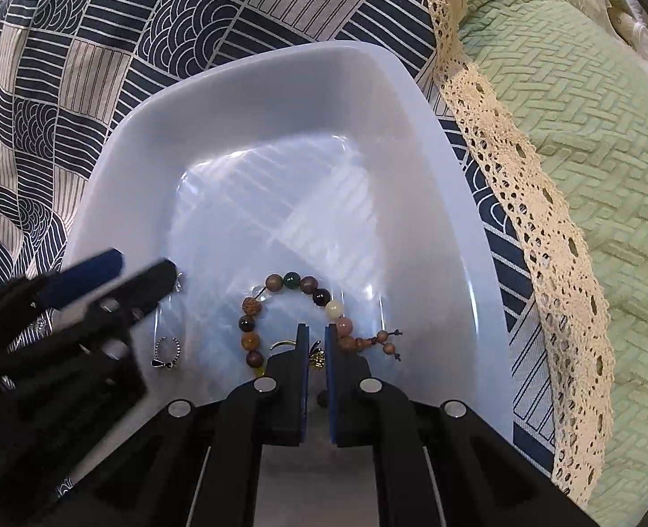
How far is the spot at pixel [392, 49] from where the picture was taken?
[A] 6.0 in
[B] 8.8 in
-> [A]
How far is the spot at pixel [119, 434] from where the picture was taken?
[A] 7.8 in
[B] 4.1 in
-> [B]
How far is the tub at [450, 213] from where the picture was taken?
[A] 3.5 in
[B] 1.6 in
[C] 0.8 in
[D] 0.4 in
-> [A]
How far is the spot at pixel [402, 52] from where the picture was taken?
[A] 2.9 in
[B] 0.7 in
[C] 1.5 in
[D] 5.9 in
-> [D]
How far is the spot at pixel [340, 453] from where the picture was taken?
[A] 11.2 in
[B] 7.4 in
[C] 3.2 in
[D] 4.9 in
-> [D]
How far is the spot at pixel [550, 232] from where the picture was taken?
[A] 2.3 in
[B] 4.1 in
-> [B]
